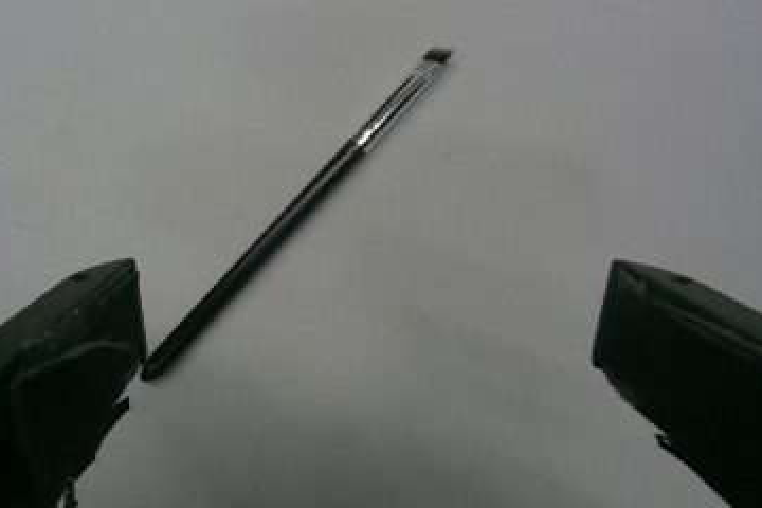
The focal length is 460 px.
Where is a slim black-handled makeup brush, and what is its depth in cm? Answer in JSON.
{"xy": [422, 75], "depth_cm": 16.2}
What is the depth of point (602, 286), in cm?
14.2
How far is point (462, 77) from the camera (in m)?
0.161
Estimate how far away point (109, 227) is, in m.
0.163
